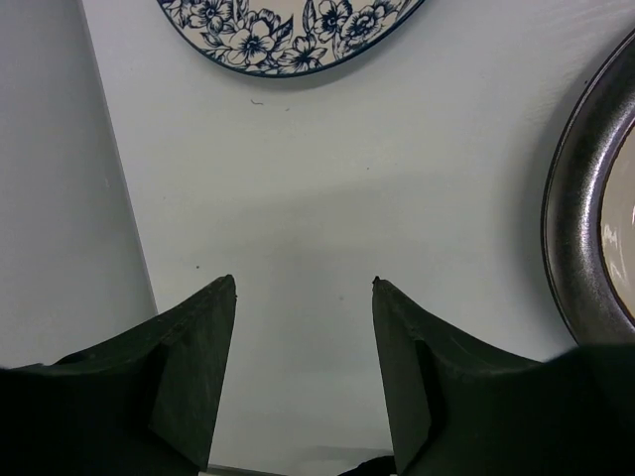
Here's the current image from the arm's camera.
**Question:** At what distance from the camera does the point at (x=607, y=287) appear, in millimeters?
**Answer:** 176 millimeters

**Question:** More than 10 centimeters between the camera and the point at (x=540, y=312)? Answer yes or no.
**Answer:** yes

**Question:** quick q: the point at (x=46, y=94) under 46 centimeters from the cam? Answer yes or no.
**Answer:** yes

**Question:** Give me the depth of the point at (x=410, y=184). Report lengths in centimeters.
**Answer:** 22.8 centimeters

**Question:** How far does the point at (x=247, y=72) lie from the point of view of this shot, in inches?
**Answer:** 9.1 inches

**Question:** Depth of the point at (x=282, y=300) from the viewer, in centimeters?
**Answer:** 27.8 centimeters

